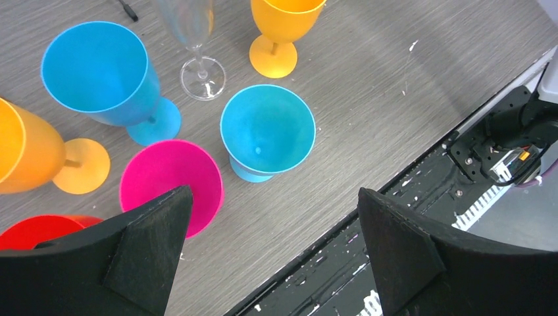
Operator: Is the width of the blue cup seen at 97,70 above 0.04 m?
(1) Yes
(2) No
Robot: 1
